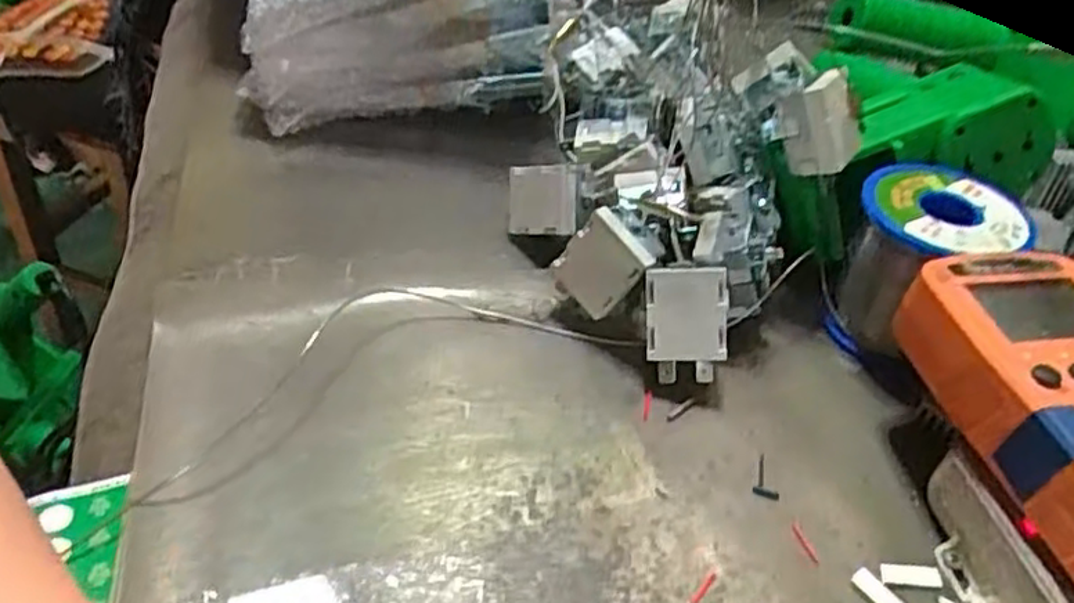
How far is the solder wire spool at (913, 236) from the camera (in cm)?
36.3
